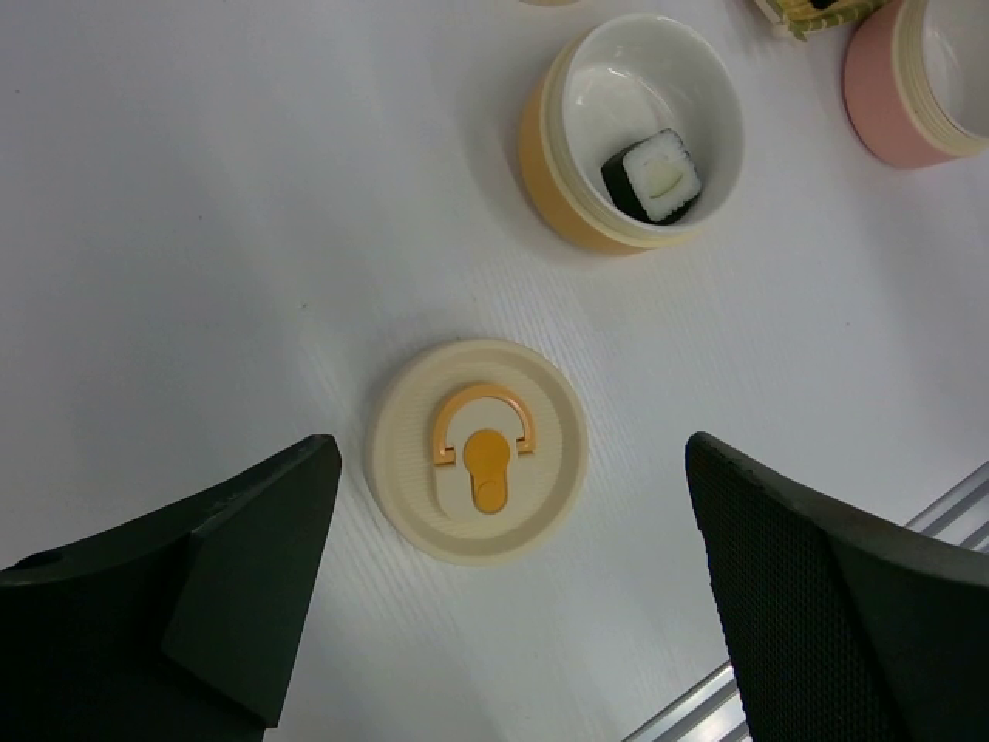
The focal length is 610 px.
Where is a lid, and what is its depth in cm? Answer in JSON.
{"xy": [479, 432], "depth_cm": 30.2}
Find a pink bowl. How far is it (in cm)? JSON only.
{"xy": [881, 116], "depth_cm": 39.3}
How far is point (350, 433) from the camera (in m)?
0.295
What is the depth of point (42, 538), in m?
0.251
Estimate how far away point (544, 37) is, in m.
0.332
